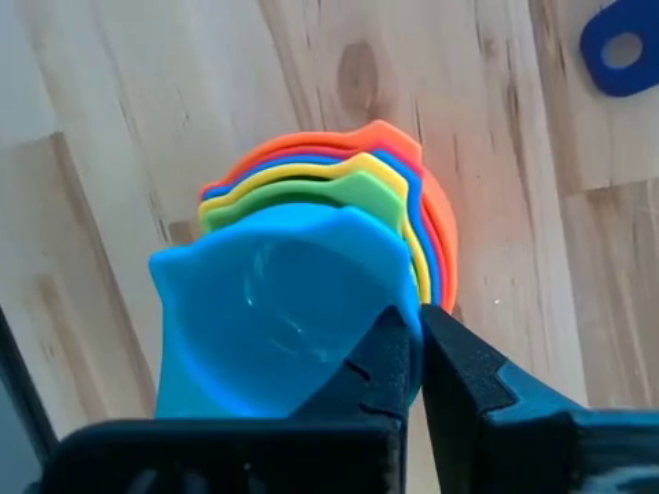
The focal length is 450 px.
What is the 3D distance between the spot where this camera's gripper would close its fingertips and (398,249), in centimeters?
2.1

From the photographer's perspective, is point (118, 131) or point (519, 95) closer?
point (519, 95)

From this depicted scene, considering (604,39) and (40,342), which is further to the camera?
(40,342)

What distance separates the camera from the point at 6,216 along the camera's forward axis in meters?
0.264

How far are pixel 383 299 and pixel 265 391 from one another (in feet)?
0.129

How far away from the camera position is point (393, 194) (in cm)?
11.4

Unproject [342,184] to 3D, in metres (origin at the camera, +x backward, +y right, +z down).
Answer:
(-0.118, 0.004, -0.017)

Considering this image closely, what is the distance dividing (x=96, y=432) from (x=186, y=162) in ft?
0.629

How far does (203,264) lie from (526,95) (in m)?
0.125

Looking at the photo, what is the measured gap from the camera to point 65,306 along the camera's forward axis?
267 millimetres

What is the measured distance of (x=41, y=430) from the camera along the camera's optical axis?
30.6cm

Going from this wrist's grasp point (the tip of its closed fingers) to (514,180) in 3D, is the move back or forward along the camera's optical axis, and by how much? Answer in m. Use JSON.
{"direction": "forward", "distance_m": 0.055}

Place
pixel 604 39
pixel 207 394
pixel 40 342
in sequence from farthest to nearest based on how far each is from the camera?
pixel 40 342, pixel 604 39, pixel 207 394

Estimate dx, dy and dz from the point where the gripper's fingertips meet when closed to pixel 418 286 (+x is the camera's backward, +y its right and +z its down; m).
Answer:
(-0.010, 0.003, -0.009)

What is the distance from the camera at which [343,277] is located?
11.7 centimetres

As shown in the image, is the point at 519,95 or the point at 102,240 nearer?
the point at 519,95

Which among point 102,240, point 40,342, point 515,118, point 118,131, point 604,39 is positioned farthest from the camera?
point 40,342

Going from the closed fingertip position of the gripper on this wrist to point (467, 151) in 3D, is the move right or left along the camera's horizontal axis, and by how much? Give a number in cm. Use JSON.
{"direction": "right", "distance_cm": 3.2}

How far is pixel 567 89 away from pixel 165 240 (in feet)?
0.626

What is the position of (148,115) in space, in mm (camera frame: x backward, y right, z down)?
(-214, -83, -61)

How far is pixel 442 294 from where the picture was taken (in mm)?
127

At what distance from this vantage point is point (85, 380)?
0.914 feet

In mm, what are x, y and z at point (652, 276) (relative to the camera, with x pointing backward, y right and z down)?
(-153, 120, 11)

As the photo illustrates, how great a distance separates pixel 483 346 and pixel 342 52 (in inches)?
5.36

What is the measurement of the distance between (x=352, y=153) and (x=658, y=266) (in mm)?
123

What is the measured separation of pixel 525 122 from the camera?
0.156m

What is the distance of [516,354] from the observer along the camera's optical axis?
180 mm
